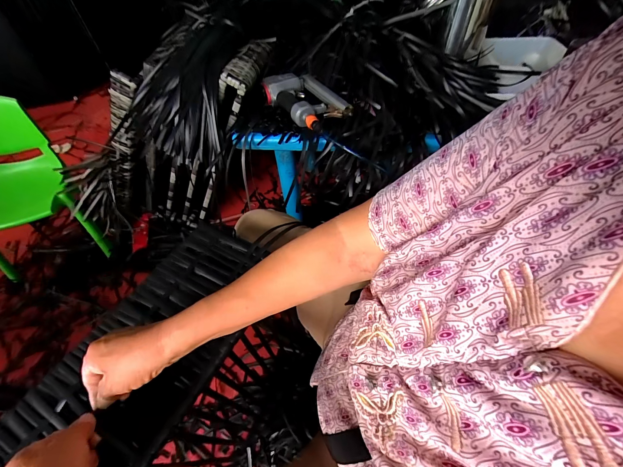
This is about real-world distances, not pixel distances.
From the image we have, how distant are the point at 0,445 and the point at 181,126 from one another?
24.63 inches

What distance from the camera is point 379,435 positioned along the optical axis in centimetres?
24.0

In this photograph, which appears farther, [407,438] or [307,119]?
[307,119]

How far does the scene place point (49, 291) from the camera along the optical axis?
1005 mm

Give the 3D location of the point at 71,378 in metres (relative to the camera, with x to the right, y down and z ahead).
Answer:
(-0.300, 0.181, 0.342)

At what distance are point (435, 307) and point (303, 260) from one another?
0.14 m

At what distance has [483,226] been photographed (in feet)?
0.66

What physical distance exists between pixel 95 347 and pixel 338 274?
27.2 centimetres

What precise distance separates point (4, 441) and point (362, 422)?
402 millimetres

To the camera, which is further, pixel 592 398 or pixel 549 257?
pixel 549 257

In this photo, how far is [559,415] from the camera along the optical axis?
13.5 centimetres

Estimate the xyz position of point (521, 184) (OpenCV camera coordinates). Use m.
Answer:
(0.135, -0.032, 0.176)

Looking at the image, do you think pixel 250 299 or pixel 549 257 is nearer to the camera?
pixel 549 257

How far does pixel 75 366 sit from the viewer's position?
0.35 m

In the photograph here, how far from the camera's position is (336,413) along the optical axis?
1.070 feet

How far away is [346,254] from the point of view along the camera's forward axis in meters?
0.32

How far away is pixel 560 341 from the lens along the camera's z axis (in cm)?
14.7

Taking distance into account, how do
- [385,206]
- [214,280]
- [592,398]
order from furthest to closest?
1. [214,280]
2. [385,206]
3. [592,398]

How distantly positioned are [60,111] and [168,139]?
1.68 m

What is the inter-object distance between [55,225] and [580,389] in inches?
69.16

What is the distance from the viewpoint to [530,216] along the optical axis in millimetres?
166

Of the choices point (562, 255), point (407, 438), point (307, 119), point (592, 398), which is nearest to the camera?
point (592, 398)

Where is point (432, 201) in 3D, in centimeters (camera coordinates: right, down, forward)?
(10.7, -2.9, 24.1)
